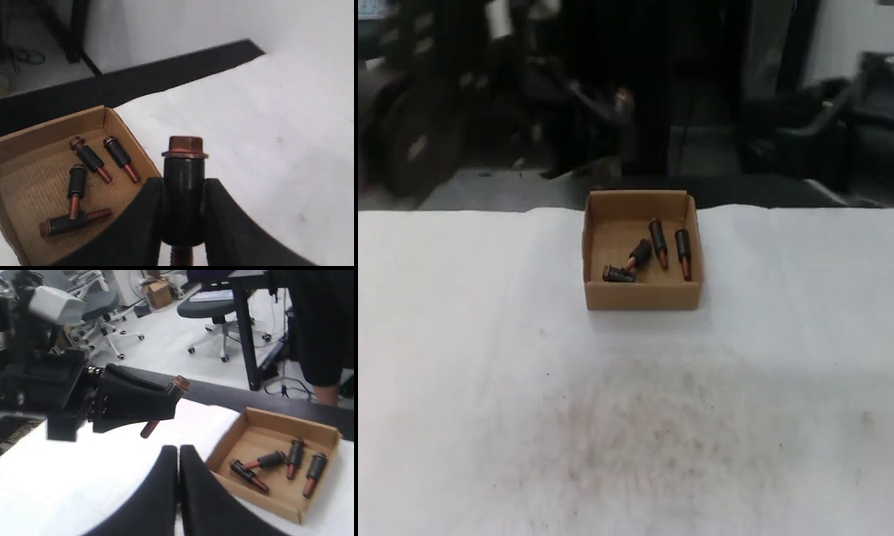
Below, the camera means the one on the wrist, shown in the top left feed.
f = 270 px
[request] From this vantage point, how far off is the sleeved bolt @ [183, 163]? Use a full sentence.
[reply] The sleeved bolt @ [183, 163] has a depth from the camera of 0.112 metres.
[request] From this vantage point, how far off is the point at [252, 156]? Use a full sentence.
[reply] The point at [252, 156] has a depth from the camera of 0.490 metres.
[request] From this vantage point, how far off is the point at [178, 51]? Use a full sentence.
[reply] The point at [178, 51] has a depth from the camera of 0.944 metres.
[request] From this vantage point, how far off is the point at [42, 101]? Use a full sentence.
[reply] The point at [42, 101] has a depth from the camera of 0.423 metres.
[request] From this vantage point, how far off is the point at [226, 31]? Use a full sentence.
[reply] The point at [226, 31] has a depth from the camera of 0.777 metres.
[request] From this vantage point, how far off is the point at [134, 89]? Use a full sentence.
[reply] The point at [134, 89] has a depth from the camera of 0.507 metres.
